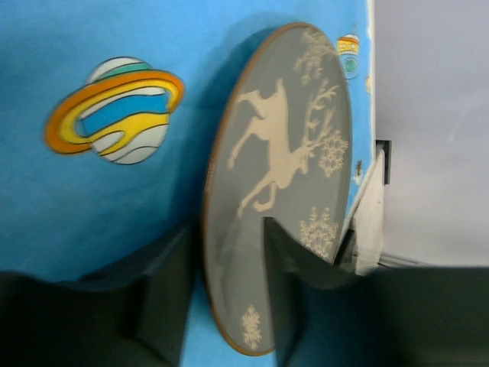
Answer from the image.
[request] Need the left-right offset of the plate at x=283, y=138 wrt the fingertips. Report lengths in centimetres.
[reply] Right by 3.2 cm
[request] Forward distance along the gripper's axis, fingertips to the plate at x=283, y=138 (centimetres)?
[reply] Around 6.9 cm
